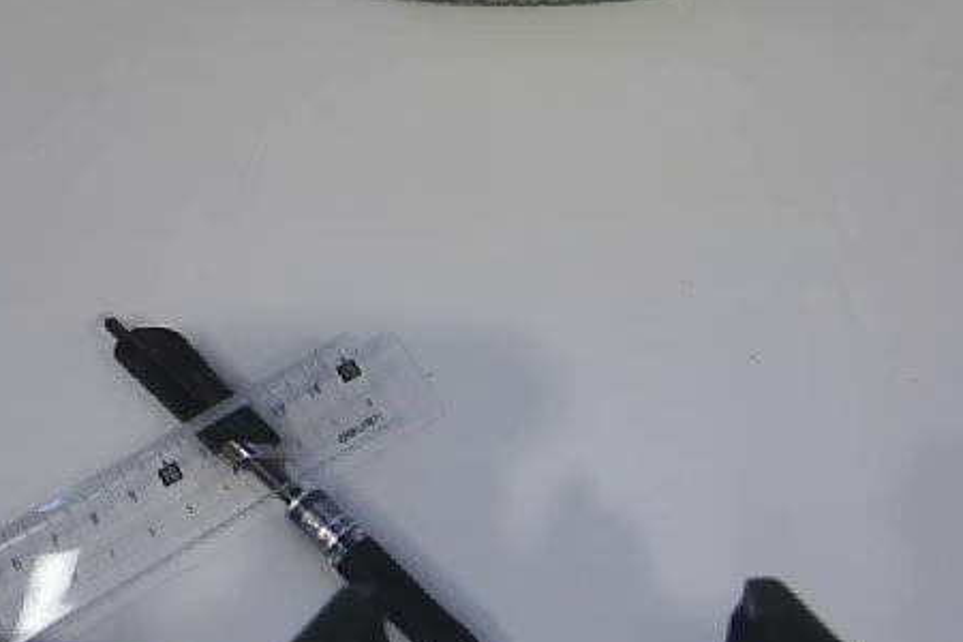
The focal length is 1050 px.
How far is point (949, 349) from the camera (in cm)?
28.1
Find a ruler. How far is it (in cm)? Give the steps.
Pixel: (110, 531)
Endpoints: (101, 474), (158, 572)
Span in pixels = sqrt((158 - 101)^2 + (572 - 474)^2) = 113 px
Real span: about 2.8 cm
Depth = focal length * real span / span in pixels = 1050 * 2.8 / 113 = 26.0 cm
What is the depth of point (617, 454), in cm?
27.0
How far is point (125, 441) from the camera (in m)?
0.27
